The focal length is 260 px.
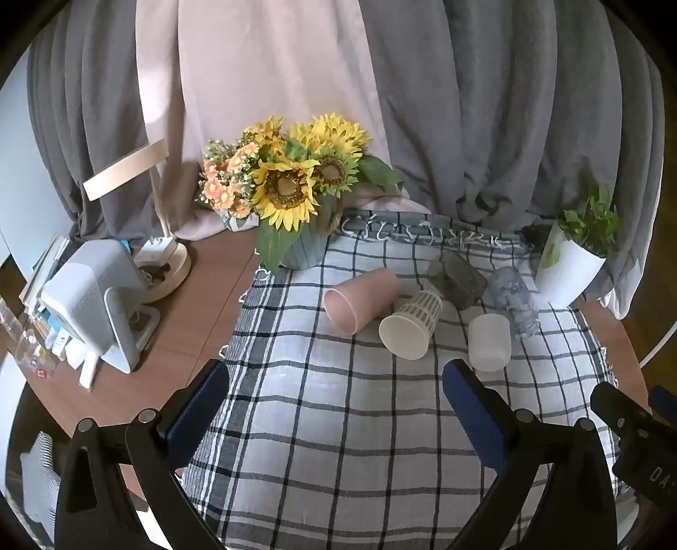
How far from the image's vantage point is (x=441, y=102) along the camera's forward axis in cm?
33.0

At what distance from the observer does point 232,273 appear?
0.495m

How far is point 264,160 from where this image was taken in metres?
0.295

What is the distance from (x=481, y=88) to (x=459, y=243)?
1.108 ft

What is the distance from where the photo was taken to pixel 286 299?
43.6 cm

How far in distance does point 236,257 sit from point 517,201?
0.607 meters

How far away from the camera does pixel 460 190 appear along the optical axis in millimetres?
468

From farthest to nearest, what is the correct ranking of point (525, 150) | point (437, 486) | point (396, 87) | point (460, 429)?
point (396, 87) > point (525, 150) > point (460, 429) > point (437, 486)

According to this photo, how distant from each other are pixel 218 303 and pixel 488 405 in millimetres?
451

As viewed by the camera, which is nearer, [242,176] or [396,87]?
[242,176]

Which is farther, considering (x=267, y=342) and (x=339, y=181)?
(x=267, y=342)

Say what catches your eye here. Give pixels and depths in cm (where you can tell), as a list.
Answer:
- checked cloth (339, 423): 28.8 cm
- clear blue-printed glass (514, 301)
- sunflower vase (296, 191): 30.6 cm
- white plant pot (571, 271)
- dark glass (459, 279)
- frosted white cup (490, 342): 30.0 cm

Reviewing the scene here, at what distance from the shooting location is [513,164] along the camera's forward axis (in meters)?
0.366

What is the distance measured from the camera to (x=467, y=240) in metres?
0.526

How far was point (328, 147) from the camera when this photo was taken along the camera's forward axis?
12.39 inches

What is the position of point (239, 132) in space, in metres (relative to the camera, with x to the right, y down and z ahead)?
(-0.178, -0.287, 0.397)

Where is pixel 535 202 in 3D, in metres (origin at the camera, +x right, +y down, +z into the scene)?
(0.502, -0.211, 0.482)

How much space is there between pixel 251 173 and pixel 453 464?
0.429 m
